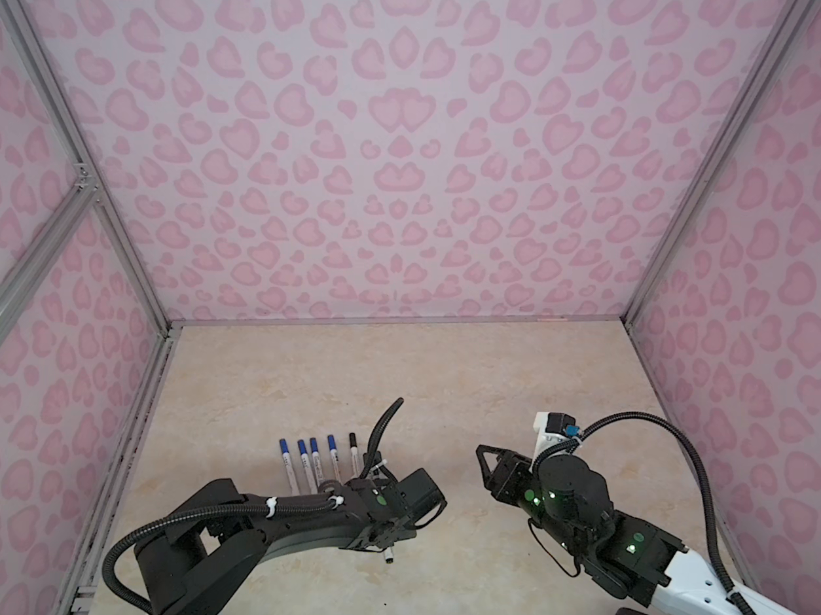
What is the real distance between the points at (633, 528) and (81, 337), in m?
0.978
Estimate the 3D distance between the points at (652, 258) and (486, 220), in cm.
40.7
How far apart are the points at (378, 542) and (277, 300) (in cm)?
74.0
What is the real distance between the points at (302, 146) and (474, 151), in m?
0.329
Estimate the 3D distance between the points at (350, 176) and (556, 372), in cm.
63.2
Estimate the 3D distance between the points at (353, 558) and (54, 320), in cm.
68.1
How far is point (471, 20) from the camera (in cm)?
78.8
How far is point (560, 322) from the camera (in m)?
1.241
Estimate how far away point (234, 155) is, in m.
0.945
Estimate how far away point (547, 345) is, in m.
1.195
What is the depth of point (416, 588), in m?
0.835
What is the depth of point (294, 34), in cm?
79.7
